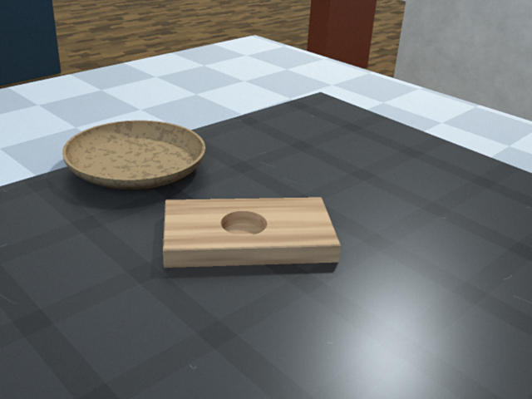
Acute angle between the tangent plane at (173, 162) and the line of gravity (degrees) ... 90°
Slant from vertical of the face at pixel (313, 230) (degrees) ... 90°
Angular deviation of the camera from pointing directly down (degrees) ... 60°
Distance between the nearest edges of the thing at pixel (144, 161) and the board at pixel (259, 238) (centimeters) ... 1.8 centimeters
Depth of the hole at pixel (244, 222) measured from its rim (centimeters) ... 0.7 centimeters
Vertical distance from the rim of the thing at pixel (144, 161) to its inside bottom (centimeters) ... 0.8 centimeters
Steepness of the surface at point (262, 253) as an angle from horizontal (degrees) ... 90°
